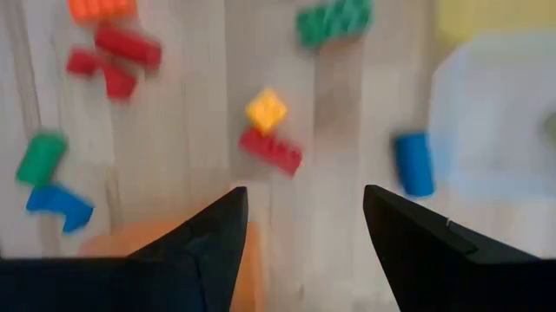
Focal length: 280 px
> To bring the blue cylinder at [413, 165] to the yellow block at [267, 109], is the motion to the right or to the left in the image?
left
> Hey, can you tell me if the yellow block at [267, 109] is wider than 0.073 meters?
no
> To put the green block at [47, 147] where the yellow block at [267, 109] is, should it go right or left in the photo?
right
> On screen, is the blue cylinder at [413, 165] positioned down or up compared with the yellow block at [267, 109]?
down
